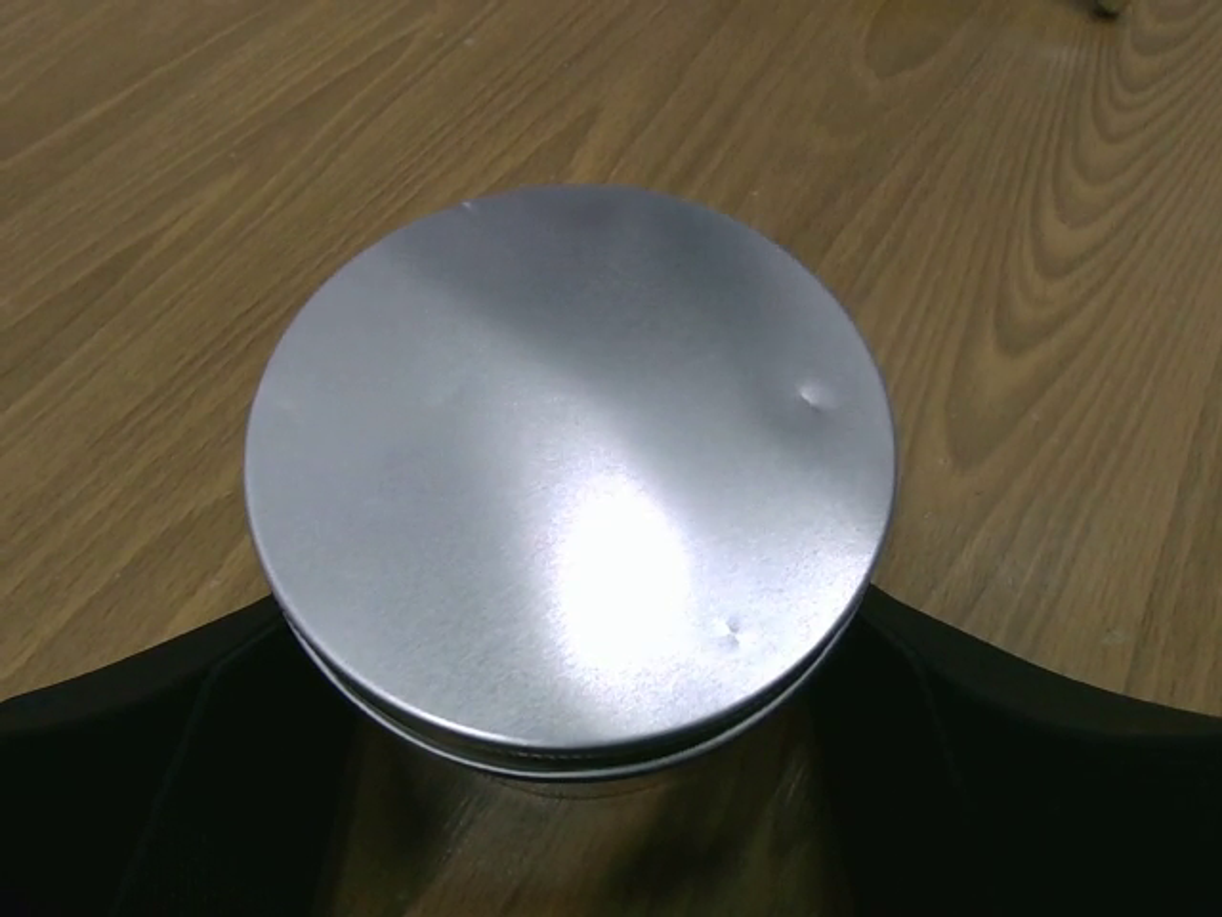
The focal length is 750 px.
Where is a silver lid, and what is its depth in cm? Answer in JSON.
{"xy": [569, 440], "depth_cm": 9.2}
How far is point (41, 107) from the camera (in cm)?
22.9
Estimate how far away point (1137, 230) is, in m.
0.198
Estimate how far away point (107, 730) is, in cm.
6.7
